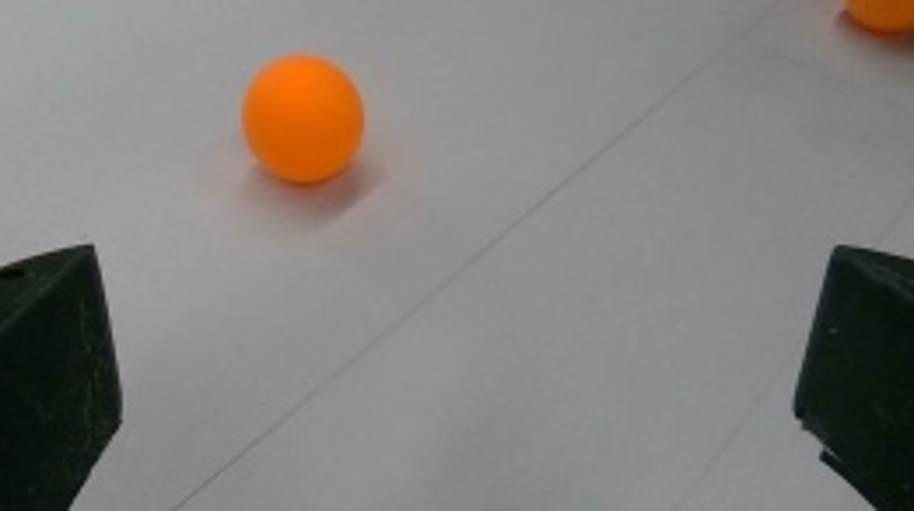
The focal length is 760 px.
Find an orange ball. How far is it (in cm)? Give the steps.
Location: (302, 106)
Endpoints: (302, 57), (302, 183)
Span in pixels = 183 − 57 = 126 px
Real span ≈ 3.9 cm
Depth = focal length × real span ÷ span in pixels = 760 × 3.9 ÷ 126 = 23.5 cm
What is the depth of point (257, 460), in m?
0.193
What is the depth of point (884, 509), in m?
0.080
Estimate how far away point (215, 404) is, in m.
0.203
